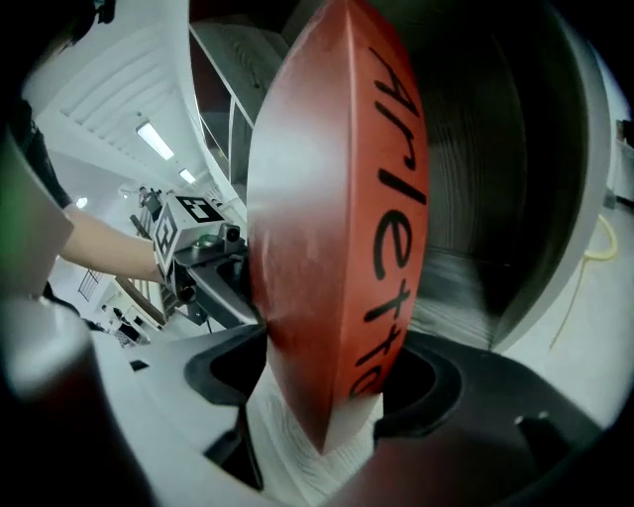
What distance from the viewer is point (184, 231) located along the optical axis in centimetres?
11.3

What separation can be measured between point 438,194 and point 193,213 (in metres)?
0.266

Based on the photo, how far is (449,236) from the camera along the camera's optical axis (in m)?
0.144

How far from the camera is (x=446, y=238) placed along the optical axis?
15.0 cm

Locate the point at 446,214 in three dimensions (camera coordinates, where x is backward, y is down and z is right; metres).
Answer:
(-0.132, -0.043, 0.138)

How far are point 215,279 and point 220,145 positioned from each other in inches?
18.42

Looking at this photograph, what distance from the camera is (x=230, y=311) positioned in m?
0.106

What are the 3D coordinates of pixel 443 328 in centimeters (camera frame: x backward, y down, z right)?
(-13.5, 8.8, 14.4)

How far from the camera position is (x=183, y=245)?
0.122 m

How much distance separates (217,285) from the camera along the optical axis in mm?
120

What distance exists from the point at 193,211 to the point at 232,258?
7.3cm

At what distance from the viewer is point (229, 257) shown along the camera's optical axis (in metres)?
0.167

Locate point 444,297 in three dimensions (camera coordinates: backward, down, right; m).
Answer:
(-0.161, 0.059, 0.165)

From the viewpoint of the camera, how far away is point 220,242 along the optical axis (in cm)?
15.7

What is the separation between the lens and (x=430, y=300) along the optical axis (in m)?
0.169
